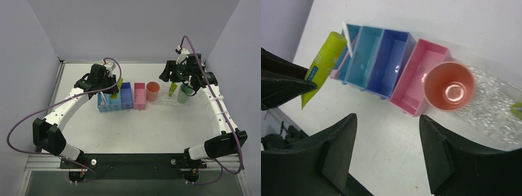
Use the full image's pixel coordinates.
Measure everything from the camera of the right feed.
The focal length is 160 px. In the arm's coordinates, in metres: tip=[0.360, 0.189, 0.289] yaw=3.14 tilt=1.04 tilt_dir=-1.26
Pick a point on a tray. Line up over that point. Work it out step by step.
Tray: at (493, 118)
Going straight down, the gripper lands at: (441, 114)
Offset right in the image ≈ 0.112 m
Offset up in the image ≈ -0.009 m
Image right, in the arm's axes = (cos(yaw), sin(yaw)) = (cos(3.14), sin(3.14)) = (-1.000, 0.002)
Image up, in the arm's axes = (-sin(yaw), cos(yaw)) = (-0.002, -1.000)
Move = offset right × image right + offset up × image up = 0.112 × (-1.000, 0.002) + (-0.009) × (-0.002, -1.000) = (-0.112, 0.009) m
Goal = tip + move = (0.360, 0.189) + (-0.112, 0.009) = (0.248, 0.198) m
Length of the move = √((-0.112)² + 0.009²) = 0.112 m
Lined up before the move (within 0.02 m)? 0.112 ≥ 0.02, so no
